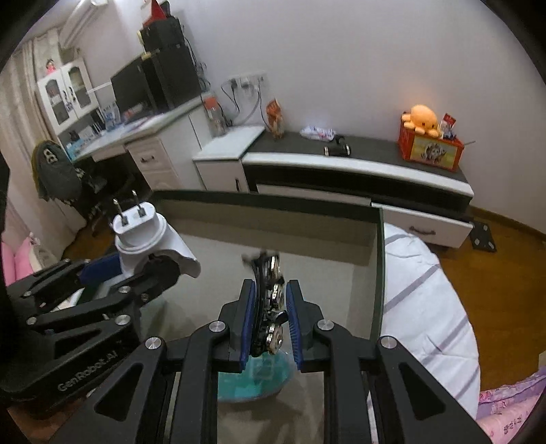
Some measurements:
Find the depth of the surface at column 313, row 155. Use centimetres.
Around 91.9cm.
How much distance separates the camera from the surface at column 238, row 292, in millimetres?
Around 197mm.
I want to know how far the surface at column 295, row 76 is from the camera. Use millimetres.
Around 880mm.
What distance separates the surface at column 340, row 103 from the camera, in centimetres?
Around 91.7cm.
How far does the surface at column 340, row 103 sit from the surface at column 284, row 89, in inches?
Around 12.3in.
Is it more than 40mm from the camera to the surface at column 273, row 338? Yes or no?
Yes.
